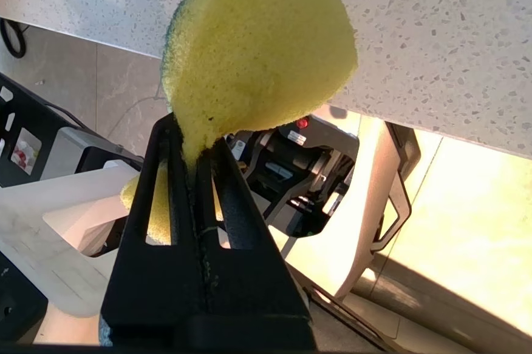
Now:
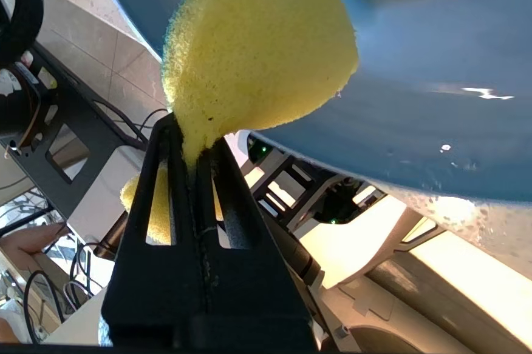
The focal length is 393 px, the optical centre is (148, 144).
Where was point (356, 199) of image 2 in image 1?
[325, 210]
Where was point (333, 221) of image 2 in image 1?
[308, 234]
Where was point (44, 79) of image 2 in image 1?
[3, 95]
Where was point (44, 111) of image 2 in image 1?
[3, 119]
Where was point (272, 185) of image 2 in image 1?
hidden
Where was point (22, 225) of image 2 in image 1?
hidden
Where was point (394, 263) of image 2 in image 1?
[387, 279]
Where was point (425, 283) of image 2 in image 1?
[425, 295]
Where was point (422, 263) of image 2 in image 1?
[414, 273]
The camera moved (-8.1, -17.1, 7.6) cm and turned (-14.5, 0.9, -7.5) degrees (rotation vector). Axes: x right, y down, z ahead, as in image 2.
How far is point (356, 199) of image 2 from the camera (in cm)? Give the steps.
Same point in image 1: (325, 210)
Lens distortion: small
Corrected for the turn = (325, 210) rotated by (14.5, -0.9, 7.5) degrees = (311, 132)
Parallax in y = 132 - 199 = -67 px
Pixels from centre = 132 - 144 = -12 px
Depth = (focal length · move down - pixels from centre · move ahead) / parallax = (393 · (-17.1) - (-12) · 7.6) / (-67) = (-6720.3 - (-91.2)) / (-67) = -6629.1 / (-67) = 98.9 cm
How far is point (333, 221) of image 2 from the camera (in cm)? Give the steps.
Same point in image 1: (308, 234)
Lens distortion: small
Corrected for the turn = (308, 234) rotated by (14.5, -0.9, 7.5) degrees = (290, 152)
Parallax in y = 152 - 221 = -69 px
Pixels from centre = 152 - 144 = 8 px
Depth = (focal length · move down - pixels from centre · move ahead) / parallax = (393 · (-17.1) - 8 · 7.6) / (-69) = (-6720.3 - 60.8) / (-69) = -6781.1 / (-69) = 98.3 cm
